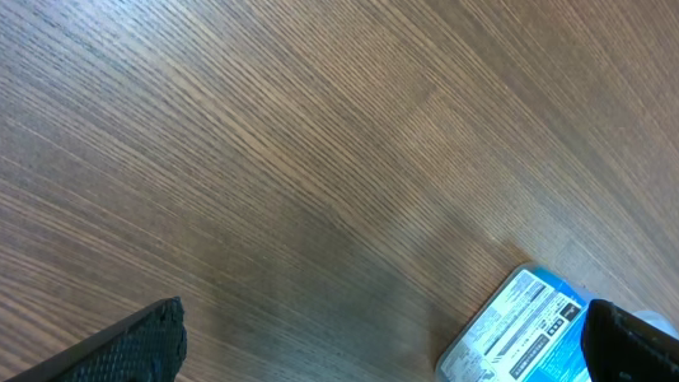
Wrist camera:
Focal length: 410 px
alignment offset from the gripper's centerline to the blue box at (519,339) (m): right by 0.09 / down by 0.14
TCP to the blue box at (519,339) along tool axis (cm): 12
